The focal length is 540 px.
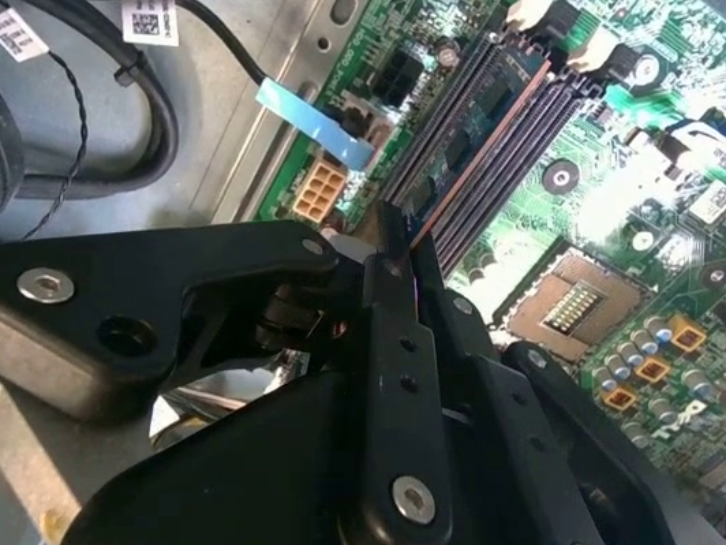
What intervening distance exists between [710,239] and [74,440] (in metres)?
0.199

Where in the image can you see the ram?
(478, 144)

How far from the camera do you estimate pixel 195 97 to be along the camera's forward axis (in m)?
0.173

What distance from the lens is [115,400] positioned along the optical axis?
6.6 centimetres

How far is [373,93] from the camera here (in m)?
0.154

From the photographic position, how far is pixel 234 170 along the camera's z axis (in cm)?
18.5

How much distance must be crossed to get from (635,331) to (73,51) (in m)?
0.218

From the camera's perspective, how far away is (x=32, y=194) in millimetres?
174

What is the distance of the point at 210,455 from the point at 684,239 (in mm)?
179

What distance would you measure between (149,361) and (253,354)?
4.1cm

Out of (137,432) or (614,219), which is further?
(614,219)

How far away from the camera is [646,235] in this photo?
0.183m

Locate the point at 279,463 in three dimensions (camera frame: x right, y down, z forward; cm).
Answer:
(-1.1, 2.4, 7.0)

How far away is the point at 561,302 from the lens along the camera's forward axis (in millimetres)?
199

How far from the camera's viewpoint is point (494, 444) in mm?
80

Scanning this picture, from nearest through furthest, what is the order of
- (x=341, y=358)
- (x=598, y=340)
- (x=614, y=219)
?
1. (x=341, y=358)
2. (x=614, y=219)
3. (x=598, y=340)

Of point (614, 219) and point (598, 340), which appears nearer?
point (614, 219)

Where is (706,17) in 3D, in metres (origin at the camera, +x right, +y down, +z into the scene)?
(0.097, -0.072, 0.146)
